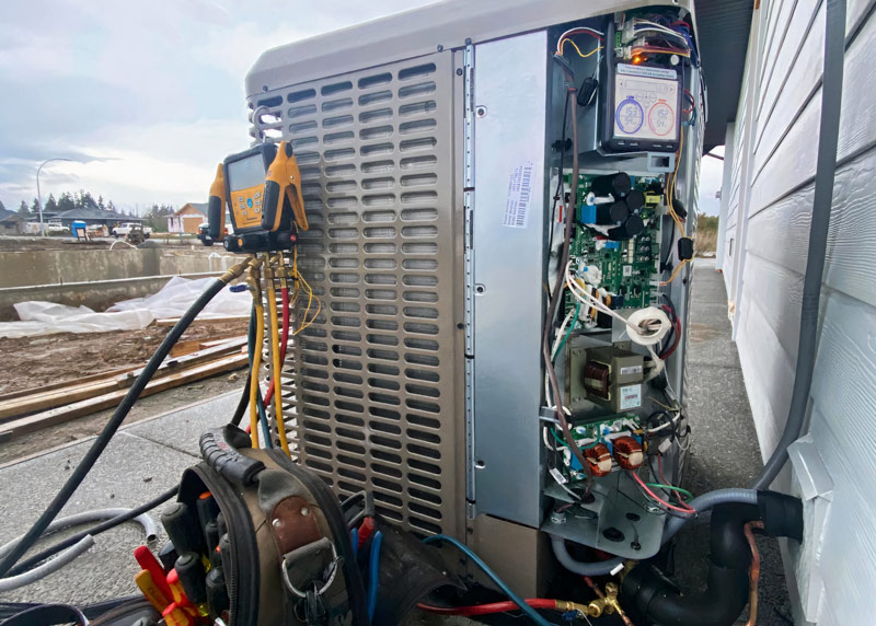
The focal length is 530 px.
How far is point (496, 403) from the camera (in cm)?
84.3
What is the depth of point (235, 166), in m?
0.987
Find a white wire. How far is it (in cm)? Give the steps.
Location: (632, 321)
Edges: (566, 279), (663, 338)
Apparent size = √((663 - 566)² + (338 - 279)²) = 114 px
True size ≈ 17.7 cm
Depth = focal length × true size / apparent size = 530 × 17.7 / 114 = 82.3 cm
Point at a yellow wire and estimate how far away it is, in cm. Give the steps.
Location: (276, 360)
Edges: (267, 257), (287, 454)
Apparent size = √((287 - 267)² + (454 - 257)²) = 198 px
True size ≈ 36.4 cm
Depth = focal length × true size / apparent size = 530 × 36.4 / 198 = 97.4 cm
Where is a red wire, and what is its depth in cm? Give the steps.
Location: (281, 344)
Edges: (249, 431), (288, 288)
Apparent size = √((288 - 249)² + (431 - 288)²) = 148 px
True size ≈ 28.1 cm
Depth = focal length × true size / apparent size = 530 × 28.1 / 148 = 100.6 cm
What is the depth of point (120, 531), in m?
1.108
